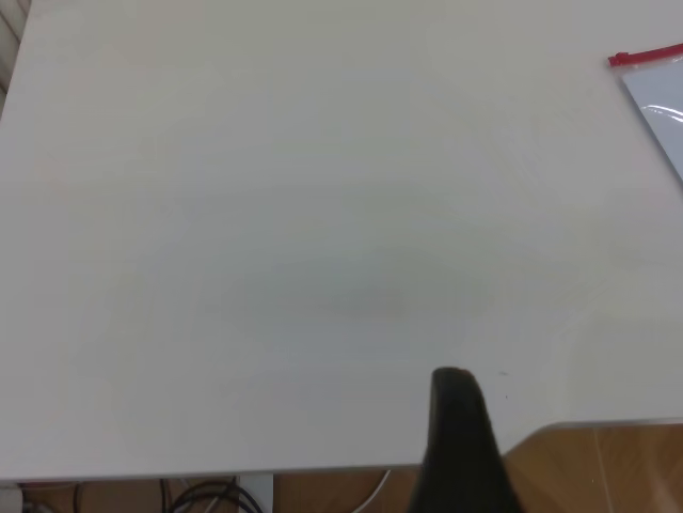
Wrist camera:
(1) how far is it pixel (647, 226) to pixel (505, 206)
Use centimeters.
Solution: 11.0 cm
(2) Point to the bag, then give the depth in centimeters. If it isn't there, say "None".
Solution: (662, 96), 57.6 cm
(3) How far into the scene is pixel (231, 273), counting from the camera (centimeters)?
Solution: 51.5 cm
